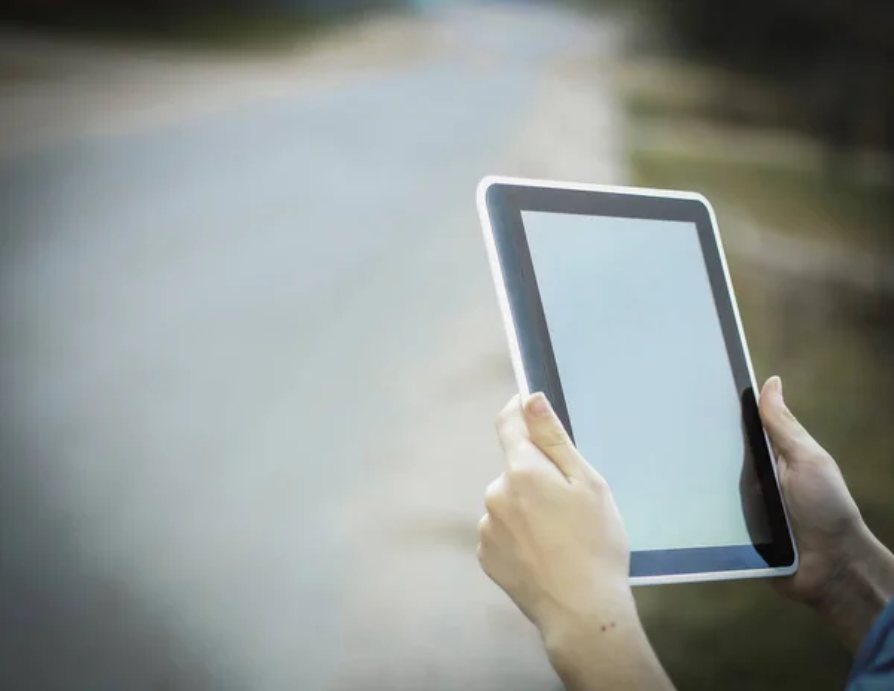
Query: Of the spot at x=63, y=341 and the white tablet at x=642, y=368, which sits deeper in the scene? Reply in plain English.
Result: The spot at x=63, y=341 is the farther one.
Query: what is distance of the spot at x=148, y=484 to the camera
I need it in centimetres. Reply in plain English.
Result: It's roughly 99.0 cm from the lens.
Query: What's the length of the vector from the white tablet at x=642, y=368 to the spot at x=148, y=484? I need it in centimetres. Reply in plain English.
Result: approx 34.6 cm
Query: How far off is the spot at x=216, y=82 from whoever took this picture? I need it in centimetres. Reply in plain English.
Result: Depth: 111.9 cm.
